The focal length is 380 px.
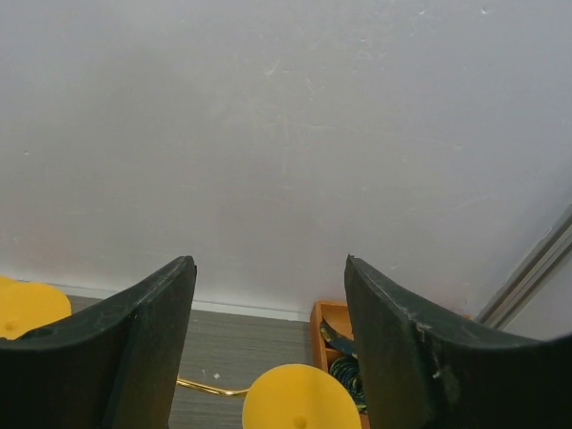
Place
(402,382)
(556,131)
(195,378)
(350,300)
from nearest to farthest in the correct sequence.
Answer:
(402,382)
(350,300)
(556,131)
(195,378)

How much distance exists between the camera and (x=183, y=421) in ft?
1.51

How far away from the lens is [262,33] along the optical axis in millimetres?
370

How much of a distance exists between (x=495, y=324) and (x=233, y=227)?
1.516 ft

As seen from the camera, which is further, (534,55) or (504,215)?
(504,215)

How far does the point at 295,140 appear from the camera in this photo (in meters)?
0.44

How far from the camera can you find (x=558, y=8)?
0.36 meters

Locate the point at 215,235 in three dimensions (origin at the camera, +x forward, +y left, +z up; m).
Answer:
(0.534, 0.101, -0.030)

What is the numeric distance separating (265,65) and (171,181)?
0.622ft

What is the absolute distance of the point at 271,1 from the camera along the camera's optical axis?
353 mm

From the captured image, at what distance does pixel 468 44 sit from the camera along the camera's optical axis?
0.38 m

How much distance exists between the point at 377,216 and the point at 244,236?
0.19 metres

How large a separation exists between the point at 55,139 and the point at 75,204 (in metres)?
0.10

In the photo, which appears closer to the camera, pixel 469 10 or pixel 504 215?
pixel 469 10

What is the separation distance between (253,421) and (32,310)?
0.18m

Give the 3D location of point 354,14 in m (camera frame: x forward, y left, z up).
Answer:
(0.360, -0.065, 0.190)

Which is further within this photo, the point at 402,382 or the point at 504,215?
the point at 504,215

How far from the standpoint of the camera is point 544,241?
53.4cm

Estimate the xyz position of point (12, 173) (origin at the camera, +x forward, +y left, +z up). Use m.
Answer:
(0.467, 0.351, 0.053)

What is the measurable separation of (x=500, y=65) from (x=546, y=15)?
0.05m

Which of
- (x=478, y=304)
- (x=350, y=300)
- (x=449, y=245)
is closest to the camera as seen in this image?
(x=350, y=300)

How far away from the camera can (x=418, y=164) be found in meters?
0.46

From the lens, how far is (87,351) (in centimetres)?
6.5
